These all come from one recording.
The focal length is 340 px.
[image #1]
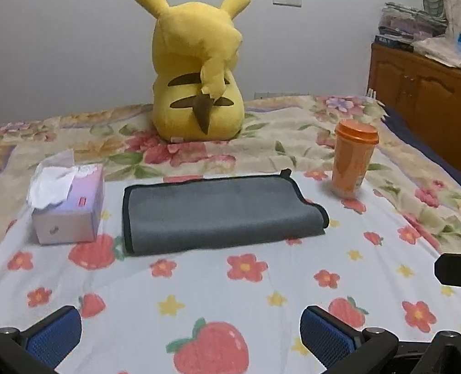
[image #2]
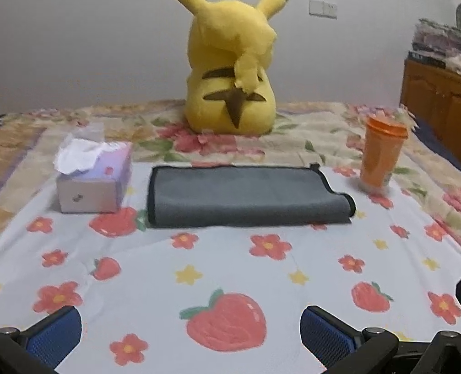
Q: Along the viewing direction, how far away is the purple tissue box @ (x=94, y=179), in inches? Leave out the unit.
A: 17.8
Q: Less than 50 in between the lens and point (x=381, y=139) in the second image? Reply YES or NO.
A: YES
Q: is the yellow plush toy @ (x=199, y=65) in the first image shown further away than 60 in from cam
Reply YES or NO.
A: NO
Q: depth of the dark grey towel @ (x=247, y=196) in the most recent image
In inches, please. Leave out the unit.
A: 20.3
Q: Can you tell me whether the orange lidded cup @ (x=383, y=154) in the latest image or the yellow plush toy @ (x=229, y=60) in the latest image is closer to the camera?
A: orange lidded cup
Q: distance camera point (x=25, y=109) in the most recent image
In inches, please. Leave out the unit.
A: 66.8
